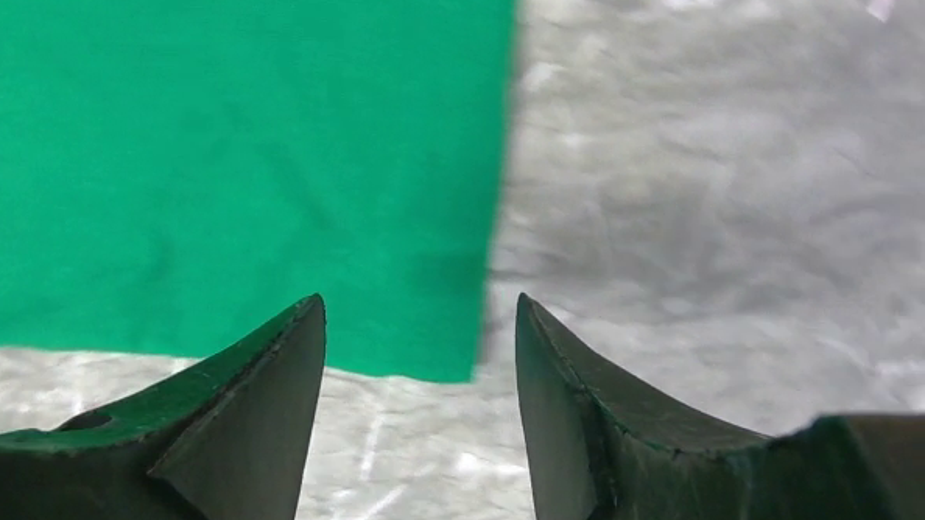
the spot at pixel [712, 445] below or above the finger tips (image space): below
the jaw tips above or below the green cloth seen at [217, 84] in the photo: below
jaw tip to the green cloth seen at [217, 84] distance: 10 centimetres
